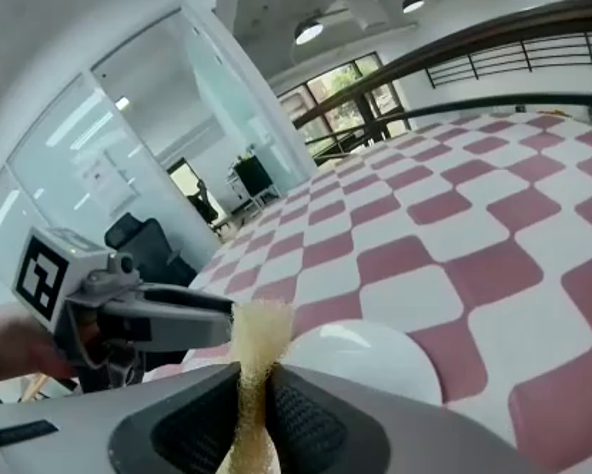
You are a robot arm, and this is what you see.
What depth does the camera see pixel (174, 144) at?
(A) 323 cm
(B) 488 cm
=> A
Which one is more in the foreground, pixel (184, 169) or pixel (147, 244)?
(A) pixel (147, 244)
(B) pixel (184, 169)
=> A
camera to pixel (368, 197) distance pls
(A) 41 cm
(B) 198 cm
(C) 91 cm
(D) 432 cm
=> A
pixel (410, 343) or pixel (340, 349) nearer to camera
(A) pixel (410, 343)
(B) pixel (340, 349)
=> A
